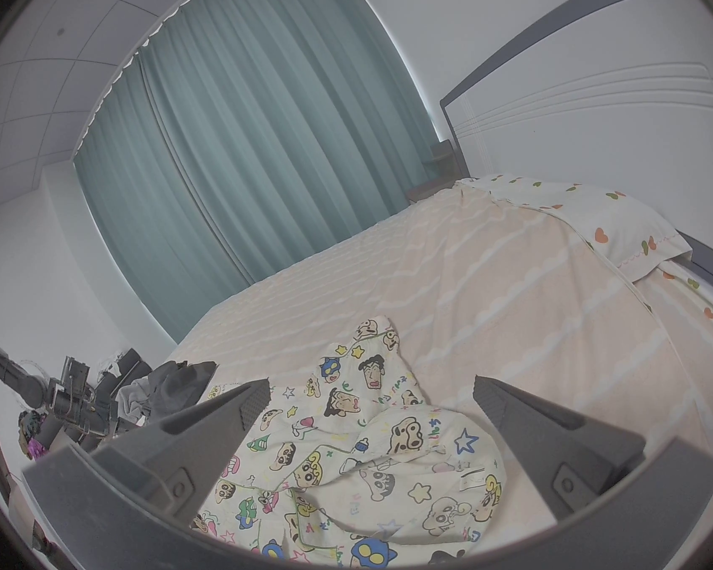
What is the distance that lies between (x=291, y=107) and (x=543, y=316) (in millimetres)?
1608

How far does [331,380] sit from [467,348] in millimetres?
217

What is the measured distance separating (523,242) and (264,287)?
1209 mm

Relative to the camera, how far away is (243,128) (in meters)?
1.17

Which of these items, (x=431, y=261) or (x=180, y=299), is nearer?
(x=431, y=261)

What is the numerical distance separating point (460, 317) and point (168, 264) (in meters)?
2.43

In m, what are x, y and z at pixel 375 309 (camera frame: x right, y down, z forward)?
(0.040, 0.053, 0.469)

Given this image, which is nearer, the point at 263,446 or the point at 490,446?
the point at 490,446

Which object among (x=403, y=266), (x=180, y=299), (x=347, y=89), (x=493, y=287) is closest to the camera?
(x=493, y=287)

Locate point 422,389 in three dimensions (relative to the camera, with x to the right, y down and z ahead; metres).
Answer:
(0.086, 0.139, 0.268)

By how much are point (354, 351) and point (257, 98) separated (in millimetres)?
1638

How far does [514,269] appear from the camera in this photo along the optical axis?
248 millimetres

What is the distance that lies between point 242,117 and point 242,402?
1738mm

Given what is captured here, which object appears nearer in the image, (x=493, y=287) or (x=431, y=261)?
(x=493, y=287)

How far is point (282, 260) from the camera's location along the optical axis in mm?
1661

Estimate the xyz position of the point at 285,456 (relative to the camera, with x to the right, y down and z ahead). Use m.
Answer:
(-0.100, 0.240, 0.253)

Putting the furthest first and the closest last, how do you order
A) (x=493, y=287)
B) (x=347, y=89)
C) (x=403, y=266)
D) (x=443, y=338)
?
(x=347, y=89) > (x=403, y=266) > (x=443, y=338) > (x=493, y=287)

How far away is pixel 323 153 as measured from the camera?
4.152 feet

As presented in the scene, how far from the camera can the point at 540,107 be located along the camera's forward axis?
1.086 ft

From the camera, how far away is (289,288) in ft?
3.11

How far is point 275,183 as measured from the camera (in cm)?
137.4

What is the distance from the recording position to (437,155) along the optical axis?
3.927 ft

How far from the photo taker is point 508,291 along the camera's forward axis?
0.24 metres
